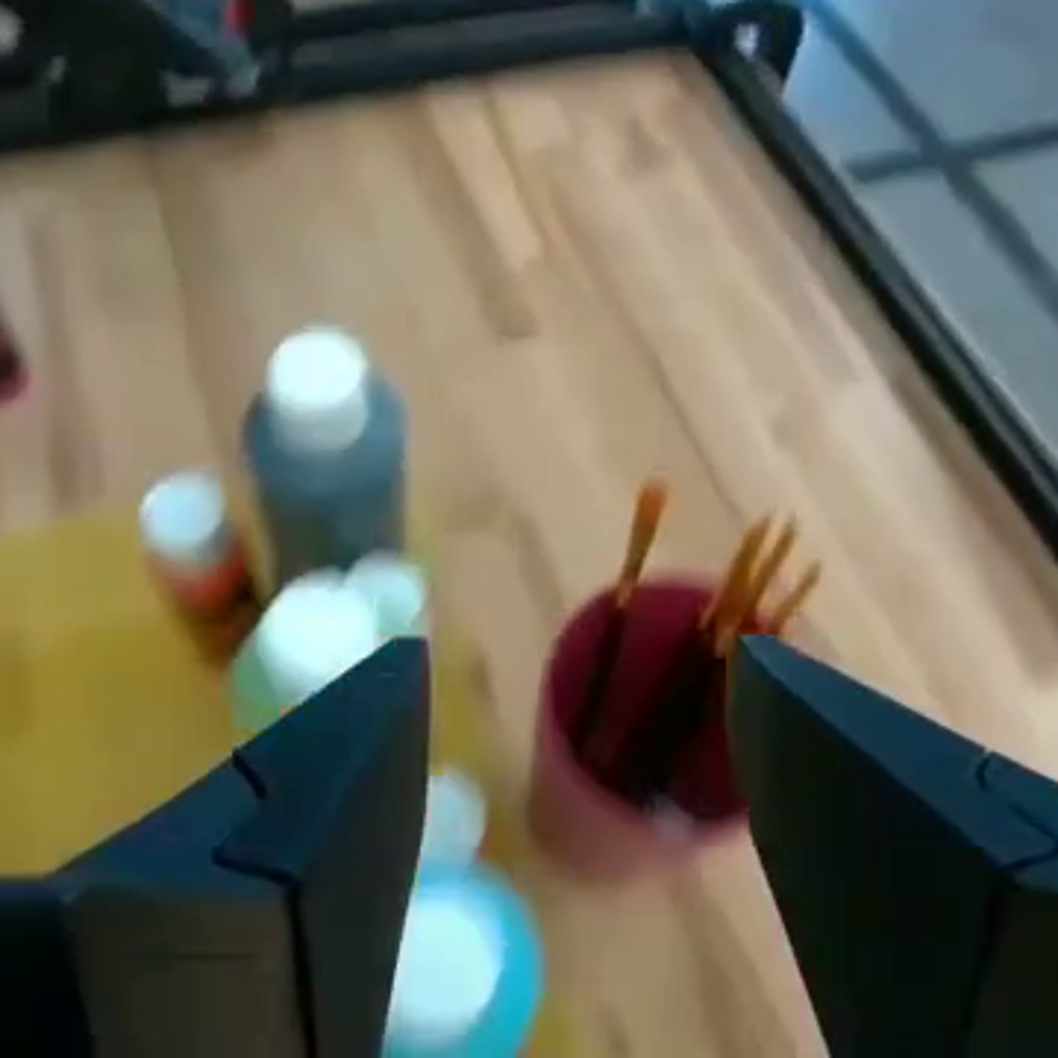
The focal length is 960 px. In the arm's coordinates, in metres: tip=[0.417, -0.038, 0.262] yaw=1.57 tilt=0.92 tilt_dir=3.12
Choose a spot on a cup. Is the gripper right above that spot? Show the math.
Cup: pixel (603, 827)
Spot straight below the gripper: (518, 980)
Gap right in the picture ≈ 0.021 m
Gap up in the picture ≈ 0.030 m
Picture right, in the arm's axes = (cos(yaw), sin(yaw)) = (cos(1.57), sin(1.57)) = (0.001, 1.000)
Picture up, in the arm's axes = (-sin(yaw), cos(yaw)) = (-1.000, 0.001)
Move = gap right × picture right + gap up × picture up = 0.021 × (0.001, 1.000) + 0.030 × (-1.000, 0.001) = (-0.030, 0.021) m
Goal = tip + move = (0.417, -0.038) + (-0.030, 0.021) = (0.387, -0.017) m
Distance to move = √((-0.030)² + 0.021²) = 0.037 m
Lined up (within 0.02 m)? 0.037 ≥ 0.02, so no
